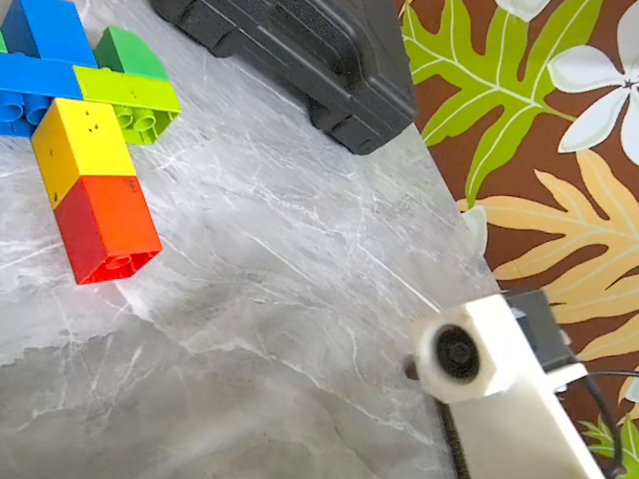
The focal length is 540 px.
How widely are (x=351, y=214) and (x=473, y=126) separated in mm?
287

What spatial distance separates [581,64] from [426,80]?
0.159 m

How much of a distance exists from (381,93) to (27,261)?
12.31 inches

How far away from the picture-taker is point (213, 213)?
336 mm

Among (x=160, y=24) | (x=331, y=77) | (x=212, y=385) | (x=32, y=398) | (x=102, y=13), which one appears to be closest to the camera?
(x=32, y=398)

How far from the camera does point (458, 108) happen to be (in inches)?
27.46

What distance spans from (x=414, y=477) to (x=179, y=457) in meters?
0.194

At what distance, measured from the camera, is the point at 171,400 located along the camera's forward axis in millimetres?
252

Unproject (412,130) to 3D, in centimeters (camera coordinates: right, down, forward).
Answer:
(9.5, -10.9, 64.7)

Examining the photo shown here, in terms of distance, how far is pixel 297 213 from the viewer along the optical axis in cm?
40.5

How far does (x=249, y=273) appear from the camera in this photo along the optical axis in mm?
337

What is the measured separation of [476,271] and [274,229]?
0.994 ft

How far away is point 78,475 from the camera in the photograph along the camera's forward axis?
7.89 inches

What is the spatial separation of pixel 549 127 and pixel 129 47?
0.493 metres

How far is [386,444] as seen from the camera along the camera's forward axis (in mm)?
367

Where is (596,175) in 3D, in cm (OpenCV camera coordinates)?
(27.4, -5.6, 63.3)

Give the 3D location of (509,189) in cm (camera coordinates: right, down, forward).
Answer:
(20.6, -4.9, 67.9)

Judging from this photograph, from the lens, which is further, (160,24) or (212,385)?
(160,24)

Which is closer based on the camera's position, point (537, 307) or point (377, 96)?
point (537, 307)

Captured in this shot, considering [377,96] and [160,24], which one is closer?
[160,24]

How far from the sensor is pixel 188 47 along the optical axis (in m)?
0.393

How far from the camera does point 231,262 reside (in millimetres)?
329

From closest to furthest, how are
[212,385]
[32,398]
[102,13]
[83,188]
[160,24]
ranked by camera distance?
[32,398], [83,188], [212,385], [102,13], [160,24]
